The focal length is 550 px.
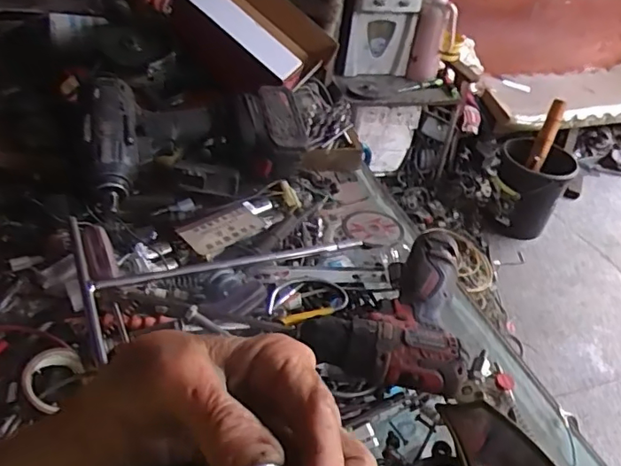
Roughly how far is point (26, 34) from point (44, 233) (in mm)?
631

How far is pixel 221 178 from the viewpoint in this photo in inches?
25.77

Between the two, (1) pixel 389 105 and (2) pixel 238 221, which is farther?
(1) pixel 389 105

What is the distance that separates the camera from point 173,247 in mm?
618

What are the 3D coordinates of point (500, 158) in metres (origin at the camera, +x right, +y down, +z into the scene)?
(0.902, -0.355, 2.594)

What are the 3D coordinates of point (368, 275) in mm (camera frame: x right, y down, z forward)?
(67, 49, 631)

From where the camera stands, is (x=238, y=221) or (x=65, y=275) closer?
(x=65, y=275)

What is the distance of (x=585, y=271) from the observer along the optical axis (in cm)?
225.1

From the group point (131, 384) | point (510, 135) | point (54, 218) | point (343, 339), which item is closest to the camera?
point (131, 384)

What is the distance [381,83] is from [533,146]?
73.1 cm

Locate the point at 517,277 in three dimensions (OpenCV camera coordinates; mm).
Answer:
(892, 192, 2355)

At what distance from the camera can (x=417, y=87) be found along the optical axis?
2191 mm

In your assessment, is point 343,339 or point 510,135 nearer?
point 343,339

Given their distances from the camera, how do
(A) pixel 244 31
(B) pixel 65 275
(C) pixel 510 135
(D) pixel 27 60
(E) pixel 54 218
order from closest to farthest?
(B) pixel 65 275, (E) pixel 54 218, (A) pixel 244 31, (D) pixel 27 60, (C) pixel 510 135

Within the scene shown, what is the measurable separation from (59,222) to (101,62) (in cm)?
33.1

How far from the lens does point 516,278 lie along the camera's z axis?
7.730ft

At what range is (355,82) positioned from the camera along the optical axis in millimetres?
2188

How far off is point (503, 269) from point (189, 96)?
72.90 inches

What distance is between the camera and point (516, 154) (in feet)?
7.86

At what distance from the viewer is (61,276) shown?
1.838 feet

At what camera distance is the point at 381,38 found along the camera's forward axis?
2.22 metres

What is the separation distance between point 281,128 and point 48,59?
20.84 inches

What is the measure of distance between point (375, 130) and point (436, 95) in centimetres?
30.5
